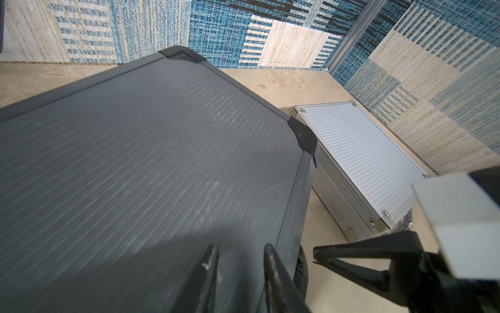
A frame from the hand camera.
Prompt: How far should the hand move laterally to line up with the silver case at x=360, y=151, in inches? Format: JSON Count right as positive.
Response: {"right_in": 7.3}

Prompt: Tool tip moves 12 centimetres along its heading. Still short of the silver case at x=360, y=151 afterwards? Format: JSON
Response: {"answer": true}

